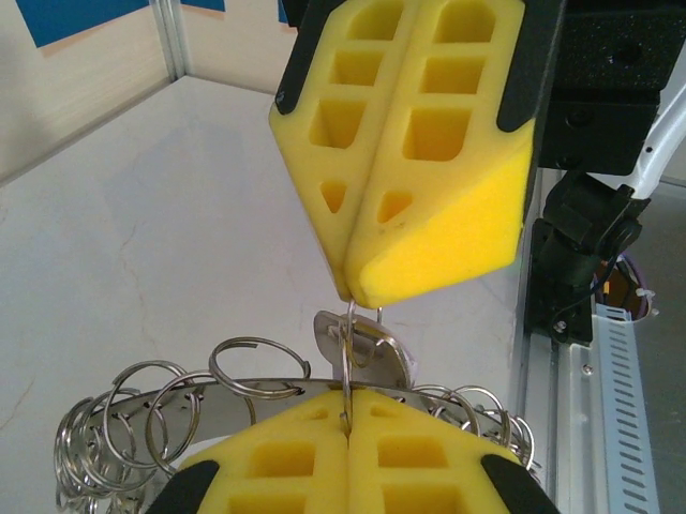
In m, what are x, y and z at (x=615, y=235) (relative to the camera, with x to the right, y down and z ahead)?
(0.262, -0.021, 0.403)

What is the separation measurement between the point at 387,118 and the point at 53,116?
2.570 ft

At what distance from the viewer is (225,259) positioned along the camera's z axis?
514 mm

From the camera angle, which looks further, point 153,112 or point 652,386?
point 153,112

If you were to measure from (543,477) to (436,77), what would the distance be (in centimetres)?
38.8

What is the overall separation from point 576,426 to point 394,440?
39.9 centimetres

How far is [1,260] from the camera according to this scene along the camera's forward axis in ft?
1.619

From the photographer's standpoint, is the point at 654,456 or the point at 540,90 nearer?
the point at 540,90

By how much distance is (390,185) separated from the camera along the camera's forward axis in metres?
0.073

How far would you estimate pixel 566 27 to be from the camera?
10.0 centimetres

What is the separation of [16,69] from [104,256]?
33.8 centimetres

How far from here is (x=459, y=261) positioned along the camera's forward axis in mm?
78

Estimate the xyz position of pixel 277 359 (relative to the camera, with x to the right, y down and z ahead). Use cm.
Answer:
(-6.7, 10.3, 42.3)

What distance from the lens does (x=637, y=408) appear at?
40.4 centimetres

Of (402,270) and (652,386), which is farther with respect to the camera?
(652,386)

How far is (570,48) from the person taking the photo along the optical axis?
10.3 cm

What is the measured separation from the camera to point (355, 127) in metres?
0.084
